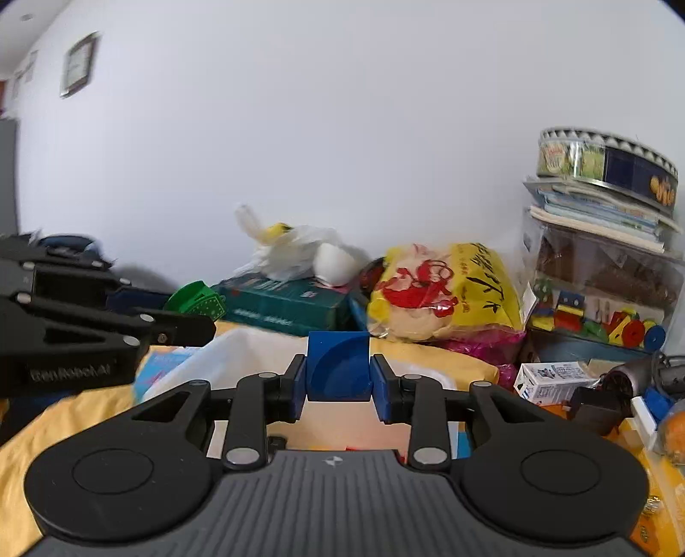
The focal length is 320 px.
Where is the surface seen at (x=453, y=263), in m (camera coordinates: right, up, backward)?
(0.183, 0.040, -0.491)

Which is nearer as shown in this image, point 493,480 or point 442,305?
point 493,480

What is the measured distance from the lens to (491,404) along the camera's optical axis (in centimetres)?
7.6

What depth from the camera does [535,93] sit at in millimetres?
470

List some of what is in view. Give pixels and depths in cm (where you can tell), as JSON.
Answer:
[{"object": "blue block", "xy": [338, 366], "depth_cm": 13.0}, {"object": "round tin", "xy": [608, 162]}, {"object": "white tray", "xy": [240, 351], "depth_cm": 36.6}, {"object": "yellow-covered desk", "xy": [64, 424]}]

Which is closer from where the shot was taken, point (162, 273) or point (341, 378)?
point (341, 378)

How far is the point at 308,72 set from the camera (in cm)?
60.5

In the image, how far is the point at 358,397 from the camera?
0.127 metres

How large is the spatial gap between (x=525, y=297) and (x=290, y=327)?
16.50 inches

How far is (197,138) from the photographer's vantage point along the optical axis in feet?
2.413

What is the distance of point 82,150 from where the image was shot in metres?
0.847

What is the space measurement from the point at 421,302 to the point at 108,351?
0.423m

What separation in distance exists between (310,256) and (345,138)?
27.1cm

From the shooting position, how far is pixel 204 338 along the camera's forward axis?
14.6 centimetres

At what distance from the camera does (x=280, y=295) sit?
609 millimetres

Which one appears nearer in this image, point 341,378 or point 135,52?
point 341,378

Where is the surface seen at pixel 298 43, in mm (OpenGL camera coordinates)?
(-96, 572, -580)

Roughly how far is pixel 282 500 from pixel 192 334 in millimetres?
114
